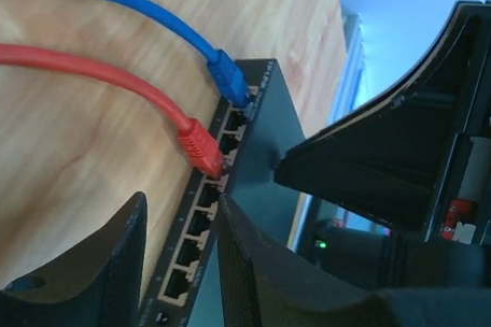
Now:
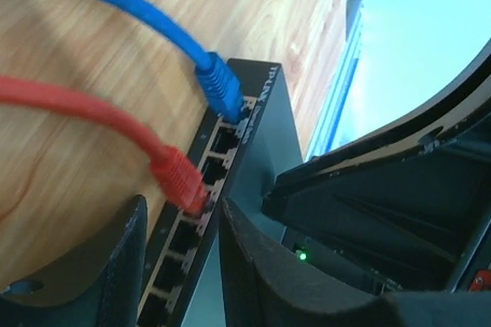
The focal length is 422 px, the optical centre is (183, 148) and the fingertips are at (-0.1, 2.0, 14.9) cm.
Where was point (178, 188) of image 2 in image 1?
[200, 151]
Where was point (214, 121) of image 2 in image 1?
[226, 106]
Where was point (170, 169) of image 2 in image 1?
[193, 136]
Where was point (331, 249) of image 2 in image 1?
[333, 203]
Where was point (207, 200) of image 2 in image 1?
[224, 165]
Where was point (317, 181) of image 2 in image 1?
[315, 146]
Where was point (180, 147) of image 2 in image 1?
[200, 121]
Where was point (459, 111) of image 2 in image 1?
[418, 72]
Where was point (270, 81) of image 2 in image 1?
[268, 72]
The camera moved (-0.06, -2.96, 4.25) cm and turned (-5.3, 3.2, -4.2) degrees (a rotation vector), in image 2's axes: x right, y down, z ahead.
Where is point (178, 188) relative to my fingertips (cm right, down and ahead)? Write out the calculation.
In image 1: (200, 151)
Lens distortion: small
Without the rotation = (200, 151) rotated by (5.3, -3.2, 4.2) degrees = (178, 112)
Parallax in y = 112 - 188 = -76 px
Pixels from centre = 112 - 148 = -36 px
Depth = (focal length * move down - pixels from centre * move ahead) / parallax = (422 * (-2.96) - (-36) * 4.25) / (-76) = (-1249.12 - (-153)) / (-76) = -1096.12 / (-76) = 14.4 cm
Right of the camera = (x - centre x) * depth / focal length = (178 - 183) * 14.4 / 422 = -0.2 cm
Down from the camera = (y - centre y) * depth / focal length = (188 - 148) * 14.4 / 422 = 1.4 cm
From the fingertips = (right, down, depth) - fingertips = (-0.2, 1.4, 14.4) - (-0.1, 2.0, 14.9) = (-0.1, -0.6, -0.5) cm
Between the fingers? yes
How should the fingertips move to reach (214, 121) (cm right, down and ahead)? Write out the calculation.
In image 1: (226, 106)
Lens distortion: small
Without the rotation = (226, 106) rotated by (5.3, -3.2, 4.2) degrees = (207, 69)
Parallax in y = 69 - 121 = -52 px
Pixels from centre = 69 - 148 = -79 px
Depth = (focal length * move down - pixels from centre * move ahead) / parallax = (422 * (-2.96) - (-79) * 4.25) / (-52) = (-1249.12 - (-335.75)) / (-52) = -913.37 / (-52) = 17.6 cm
Right of the camera = (x - centre x) * depth / focal length = (214 - 183) * 17.6 / 422 = 1.3 cm
Down from the camera = (y - centre y) * depth / focal length = (121 - 148) * 17.6 / 422 = -1.1 cm
From the fingertips = (right, down, depth) - fingertips = (1.3, -1.1, 17.6) - (-0.1, 2.0, 14.9) = (1.4, -3.1, 2.7) cm
Between the fingers? no
